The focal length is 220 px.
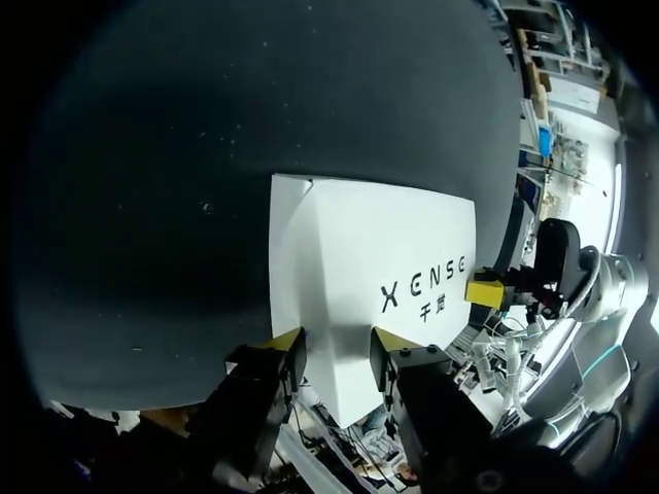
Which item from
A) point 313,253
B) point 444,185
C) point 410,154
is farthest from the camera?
point 444,185

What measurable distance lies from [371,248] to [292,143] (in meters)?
0.078

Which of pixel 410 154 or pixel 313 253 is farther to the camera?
pixel 410 154

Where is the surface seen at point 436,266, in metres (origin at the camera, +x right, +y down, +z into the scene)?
(0.076, 0.009, 0.158)

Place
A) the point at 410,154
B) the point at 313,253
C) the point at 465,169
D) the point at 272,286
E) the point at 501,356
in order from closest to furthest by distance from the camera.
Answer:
the point at 313,253
the point at 272,286
the point at 410,154
the point at 465,169
the point at 501,356

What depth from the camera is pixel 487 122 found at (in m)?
0.256

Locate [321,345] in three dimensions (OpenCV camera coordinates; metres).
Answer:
(-0.009, 0.048, 0.107)

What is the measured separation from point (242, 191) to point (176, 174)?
1.60 inches

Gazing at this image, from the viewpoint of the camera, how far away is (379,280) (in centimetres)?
11.9

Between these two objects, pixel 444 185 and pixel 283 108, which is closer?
pixel 283 108

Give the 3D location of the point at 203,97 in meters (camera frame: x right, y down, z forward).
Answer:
(-0.072, -0.083, 0.075)

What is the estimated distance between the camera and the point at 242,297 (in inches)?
5.26

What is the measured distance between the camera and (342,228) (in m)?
0.102

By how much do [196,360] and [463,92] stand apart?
1.356 ft

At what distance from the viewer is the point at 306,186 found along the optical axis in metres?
0.094

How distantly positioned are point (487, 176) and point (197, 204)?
420 mm

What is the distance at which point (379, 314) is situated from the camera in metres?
0.121

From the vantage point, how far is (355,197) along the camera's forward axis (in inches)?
4.13

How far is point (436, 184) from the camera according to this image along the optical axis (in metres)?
0.214

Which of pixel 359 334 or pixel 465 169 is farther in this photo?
pixel 465 169

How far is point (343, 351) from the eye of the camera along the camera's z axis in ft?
0.352

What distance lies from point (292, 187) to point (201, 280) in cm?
7.9

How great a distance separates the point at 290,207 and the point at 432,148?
17.3 centimetres
